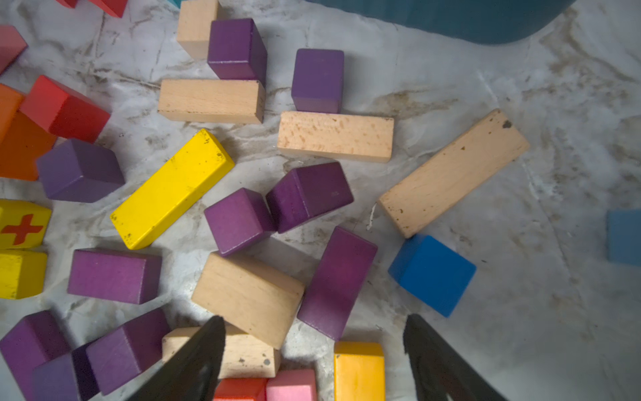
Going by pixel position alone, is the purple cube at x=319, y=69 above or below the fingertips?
above
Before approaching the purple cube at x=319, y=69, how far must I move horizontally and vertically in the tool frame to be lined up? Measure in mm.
right 1 millimeter and up 93 millimeters
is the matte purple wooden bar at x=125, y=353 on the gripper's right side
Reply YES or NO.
NO
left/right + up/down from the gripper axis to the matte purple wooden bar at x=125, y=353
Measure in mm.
left 114 millimeters and down 48 millimeters
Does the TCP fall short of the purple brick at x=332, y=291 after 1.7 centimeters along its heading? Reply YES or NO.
YES
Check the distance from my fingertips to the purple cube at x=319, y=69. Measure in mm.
129 millimeters
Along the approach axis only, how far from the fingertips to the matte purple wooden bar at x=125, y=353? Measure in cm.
1.8 centimeters
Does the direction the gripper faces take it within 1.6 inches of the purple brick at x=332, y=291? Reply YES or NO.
YES
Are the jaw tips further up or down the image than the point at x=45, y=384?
up
